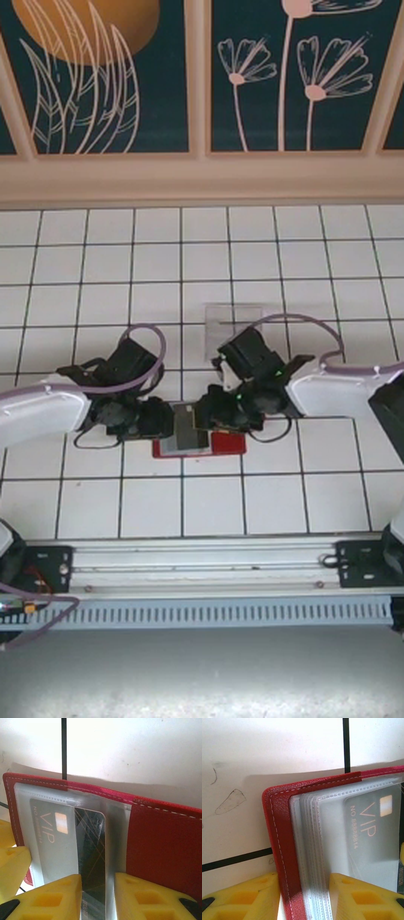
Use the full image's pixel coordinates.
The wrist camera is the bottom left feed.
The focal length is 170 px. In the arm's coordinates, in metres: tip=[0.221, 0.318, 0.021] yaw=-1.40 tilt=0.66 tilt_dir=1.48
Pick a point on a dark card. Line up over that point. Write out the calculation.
Dark card: pixel (92, 844)
Going straight down, the gripper lands at: (97, 882)
Offset right in the picture ≈ -0.001 m
Offset up in the picture ≈ 0.024 m
Picture right, in the arm's axes = (cos(yaw), sin(yaw)) = (cos(-1.40), sin(-1.40)) = (0.170, -0.985)
Picture up, in the arm's axes = (-sin(yaw), cos(yaw)) = (0.985, 0.170)
Move = offset right * picture right + offset up * picture up = -0.001 * (0.170, -0.985) + 0.024 * (0.985, 0.170) = (0.023, 0.005) m
Goal = tip + move = (0.221, 0.318) + (0.023, 0.005) = (0.244, 0.323) m
Length of the move = sqrt(0.023^2 + 0.005^2) = 0.024 m
Already lined up (within 0.02 m)? 0.024 >= 0.02, so no
